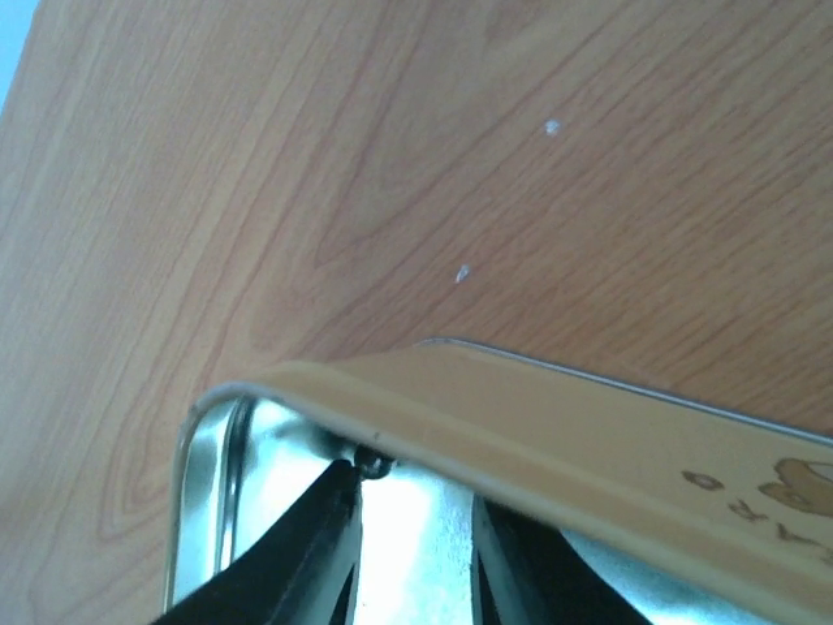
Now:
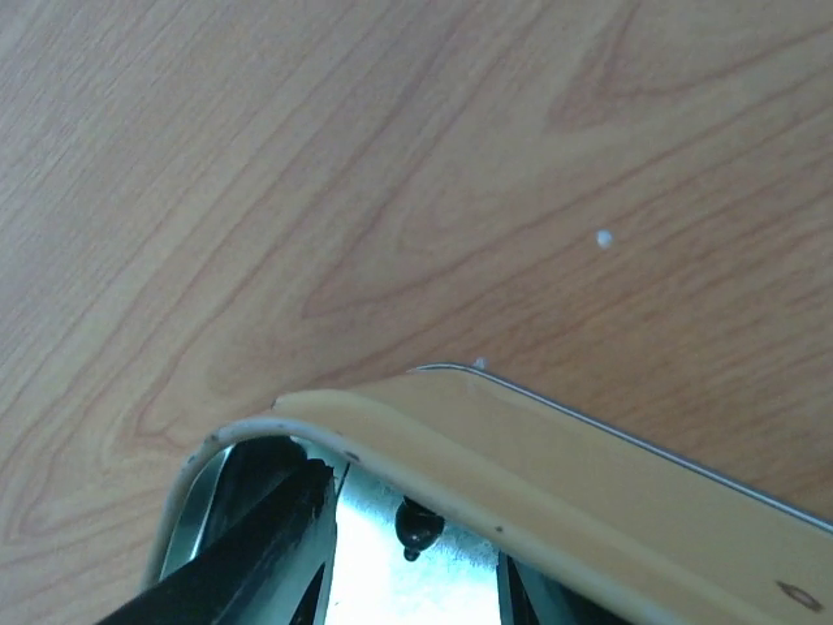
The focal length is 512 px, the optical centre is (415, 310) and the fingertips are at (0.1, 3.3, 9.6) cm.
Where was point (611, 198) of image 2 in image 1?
[552, 88]
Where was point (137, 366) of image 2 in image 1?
[197, 341]
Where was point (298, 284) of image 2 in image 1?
[308, 238]
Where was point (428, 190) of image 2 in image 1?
[399, 126]
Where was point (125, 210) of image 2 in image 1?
[172, 211]
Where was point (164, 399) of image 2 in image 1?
[220, 364]
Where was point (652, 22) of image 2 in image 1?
out of view
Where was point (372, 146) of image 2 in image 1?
[349, 101]
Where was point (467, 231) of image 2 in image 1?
[436, 153]
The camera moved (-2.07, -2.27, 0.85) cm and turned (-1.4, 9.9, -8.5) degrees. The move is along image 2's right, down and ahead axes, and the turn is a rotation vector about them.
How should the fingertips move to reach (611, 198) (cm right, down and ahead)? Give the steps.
Match in image 1: (552, 88)
Lens distortion: small
With the camera's turn undone = (552, 88) rotated by (1.4, -9.9, 8.5) degrees = (493, 97)
Disparity in x = 493 - 611 = -118 px
Pixels from centre = 493 - 415 = 78 px
Depth = (focal length × move right - pixels from centre × move ahead) / disparity = (512 × (-2.07) - 78 × 0.85) / (-118) = (-1059.84 - 66.3) / (-118) = -1126.14 / (-118) = 9.5 cm
Right of the camera = (x - centre x) × depth / focal length = (611 - 415) × 9.5 / 512 = 3.6 cm
Down from the camera = (y - centre y) × depth / focal length = (198 - 310) × 9.5 / 512 = -2.1 cm
From the fingertips = (right, down, depth) - fingertips = (3.6, -2.1, 9.5) - (0.1, 3.3, 9.6) = (3.5, -5.4, -0.1) cm
Would closing now pinch that exact spot? no
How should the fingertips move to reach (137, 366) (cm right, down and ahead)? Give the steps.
Match in image 1: (197, 341)
Lens distortion: small
With the camera's turn undone = (197, 341) rotated by (1.4, -9.9, 8.5) degrees = (82, 288)
Disparity in y = 288 - 366 = -78 px
Pixels from centre = 288 - 310 = -22 px
Depth = (focal length × move down - pixels from centre × move ahead) / disparity = (512 × (-2.27) - (-22) × 0.85) / (-78) = (-1162.24 - (-18.7)) / (-78) = -1143.54 / (-78) = 14.7 cm
Right of the camera = (x - centre x) × depth / focal length = (137 - 415) × 14.7 / 512 = -8.0 cm
Down from the camera = (y - centre y) × depth / focal length = (366 - 310) × 14.7 / 512 = 1.6 cm
From the fingertips = (right, down, depth) - fingertips = (-8.0, 1.6, 14.7) - (0.1, 3.3, 9.6) = (-8.1, -1.7, 5.1) cm
Would closing now pinch that exact spot? no
